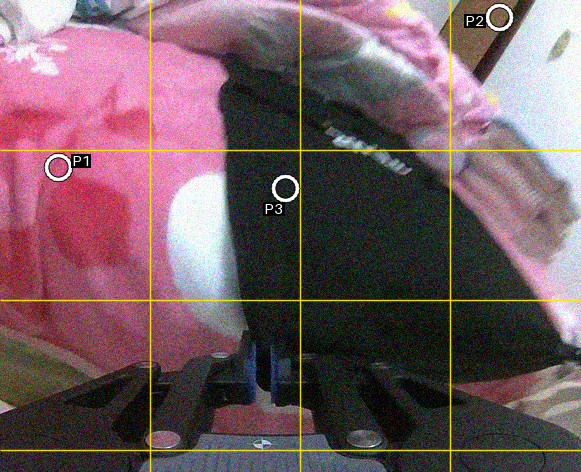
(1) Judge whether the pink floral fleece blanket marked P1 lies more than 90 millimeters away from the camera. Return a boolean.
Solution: true
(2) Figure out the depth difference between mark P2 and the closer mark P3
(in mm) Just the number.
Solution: 1443
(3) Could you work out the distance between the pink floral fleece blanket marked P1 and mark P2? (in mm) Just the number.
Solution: 2672
